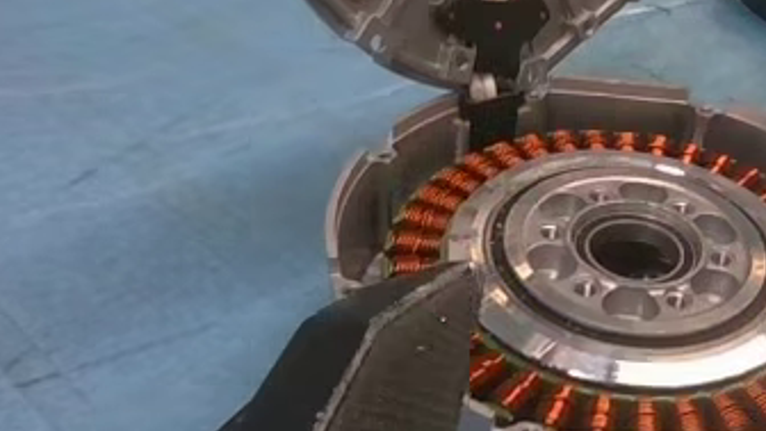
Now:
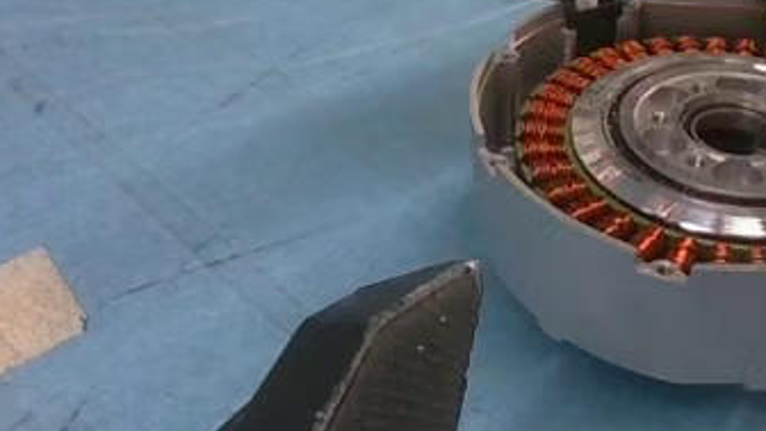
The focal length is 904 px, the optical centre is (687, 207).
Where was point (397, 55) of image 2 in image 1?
[283, 130]
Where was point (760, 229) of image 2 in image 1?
[650, 375]
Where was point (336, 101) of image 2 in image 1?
[205, 183]
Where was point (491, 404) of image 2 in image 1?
out of view
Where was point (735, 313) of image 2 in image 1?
out of view
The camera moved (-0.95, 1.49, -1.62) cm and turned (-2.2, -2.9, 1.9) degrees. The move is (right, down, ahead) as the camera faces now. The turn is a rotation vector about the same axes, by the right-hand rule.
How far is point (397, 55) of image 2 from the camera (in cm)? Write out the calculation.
Same point in image 1: (283, 130)
Lens distortion: small
With the camera's turn undone = (283, 130) rotated by (2.2, 2.9, -1.9) degrees = (333, 109)
Parallax in x = 333 - 397 = -64 px
Pixels from centre = 333 - 687 = -354 px
Depth = (focal length * move right - pixels from centre * move ahead) / parallax = (904 * (-0.95) - (-354) * (-1.62)) / (-64) = (-858.8 - 573.48) / (-64) = -1432.28 / (-64) = 22.4 cm
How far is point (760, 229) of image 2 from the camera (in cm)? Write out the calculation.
Same point in image 1: (650, 375)
Lens distortion: small
With the camera's turn undone = (650, 375) rotated by (2.2, 2.9, -1.9) degrees = (701, 340)
Parallax in y = 340 - 229 = 111 px
Pixels from centre = 340 - 207 = 133 px
Depth = (focal length * move down - pixels from centre * move ahead) / parallax = (904 * 1.49 - 133 * (-1.62)) / 111 = (1346.96 - (-215.46)) / 111 = 1562.42 / 111 = 14.1 cm
